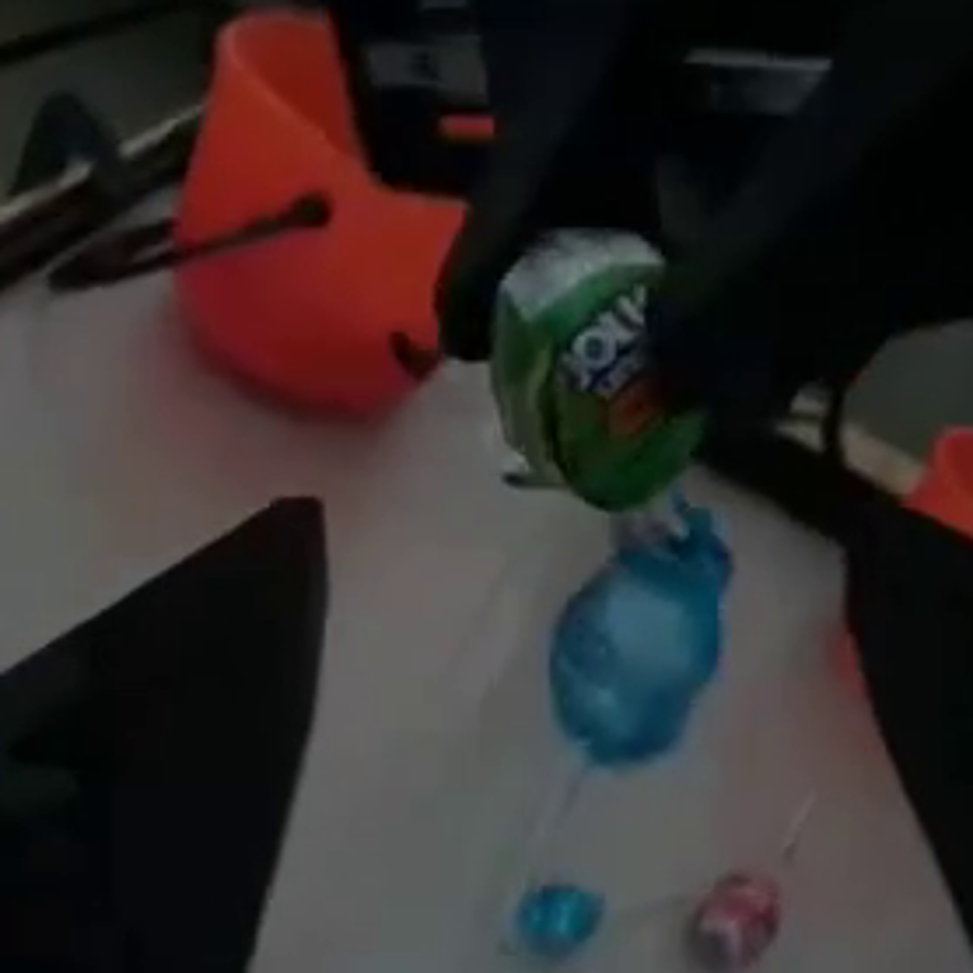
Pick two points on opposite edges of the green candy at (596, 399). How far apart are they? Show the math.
True size ≈ 3.6 cm
Opposite edges: (563, 231), (619, 512)
Apparent size = √((619 − 563)² + (512 − 231)²) = 287 px
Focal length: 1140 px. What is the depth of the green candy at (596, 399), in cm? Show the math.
Depth = focal length × true size / apparent size = 1140 × 3.6 / 287 = 14.3 cm
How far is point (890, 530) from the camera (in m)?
0.10
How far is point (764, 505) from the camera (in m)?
0.68
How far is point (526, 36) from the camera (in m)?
0.19
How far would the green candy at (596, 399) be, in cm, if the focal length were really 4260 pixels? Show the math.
Depth = focal length × true size / apparent size = 4260 × 3.6 / 287 = 53.4 cm
